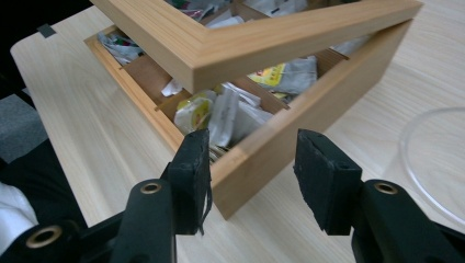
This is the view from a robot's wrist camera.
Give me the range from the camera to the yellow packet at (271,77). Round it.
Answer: ~8 inches.
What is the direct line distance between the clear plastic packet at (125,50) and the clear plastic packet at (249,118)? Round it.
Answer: ~6 inches.
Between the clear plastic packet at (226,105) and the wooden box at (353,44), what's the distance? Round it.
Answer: ~5 inches.
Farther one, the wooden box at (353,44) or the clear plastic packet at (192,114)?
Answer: The wooden box.
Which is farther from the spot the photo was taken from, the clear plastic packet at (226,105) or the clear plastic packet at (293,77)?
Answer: The clear plastic packet at (293,77).
